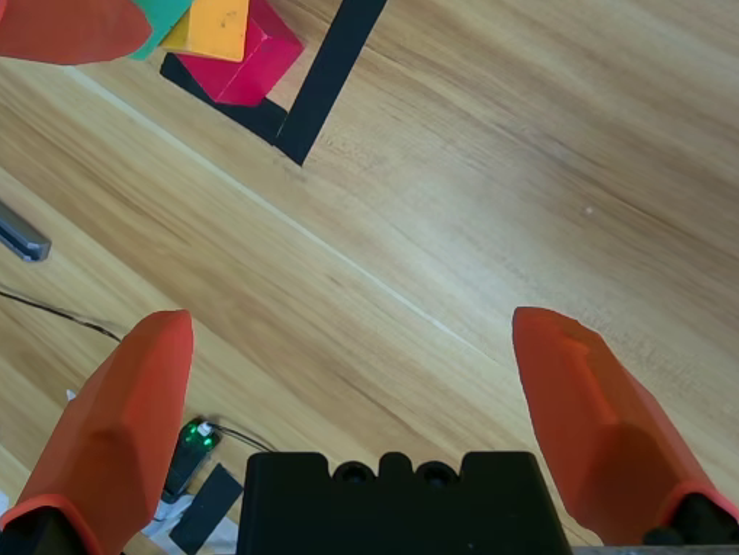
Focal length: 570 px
Query: What distance is the point at (304, 334) from the camera at in inches? A rough figure will do. Spell it out.
Result: Thirteen inches.
Query: What's the distance between the point at (523, 79) and the point at (304, 92) in inches? A rough figure will do. Spell it out.
Result: Four inches.
Query: From where this photo was taken, how far away is the point at (304, 92) in inches? A rough figure will do. Spell it out.
Result: Eleven inches.
Query: is the point at (713, 228) closer than 4 inches to the camera
Result: No.
Query: What's the front-to-back distance from the point at (38, 26) to the point at (71, 186), relative to the camera in inches? A rough figure will do. Spell it out.
Result: Eight inches.
Query: I want to know how far the point at (529, 140) is from the camera. Give it in inches. A rough figure will do. Spell it out.
Result: Ten inches.
Query: What depth would a depth sensor at the camera report for the point at (523, 79) in inches? A rough figure will do. Spell it out.
Result: Ten inches.
